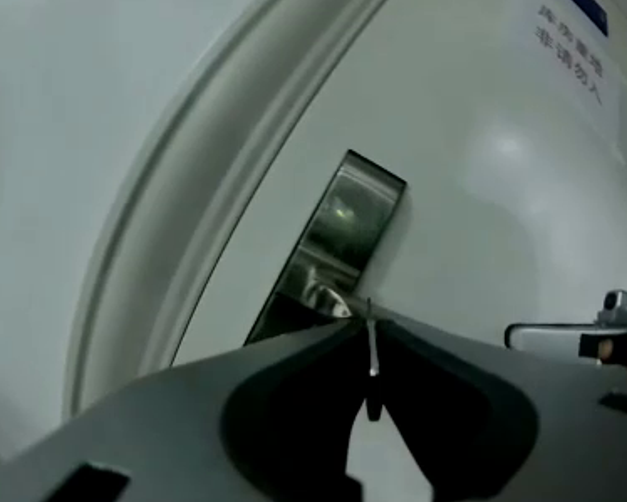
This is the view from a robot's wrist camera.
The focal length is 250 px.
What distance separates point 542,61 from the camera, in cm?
21.4 centimetres
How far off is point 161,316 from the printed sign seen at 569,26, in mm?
775 millimetres
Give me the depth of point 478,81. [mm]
224 millimetres
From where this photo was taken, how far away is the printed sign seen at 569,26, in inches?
7.8 inches
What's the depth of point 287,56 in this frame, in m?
0.211 metres
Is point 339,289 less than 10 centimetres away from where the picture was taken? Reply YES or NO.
NO
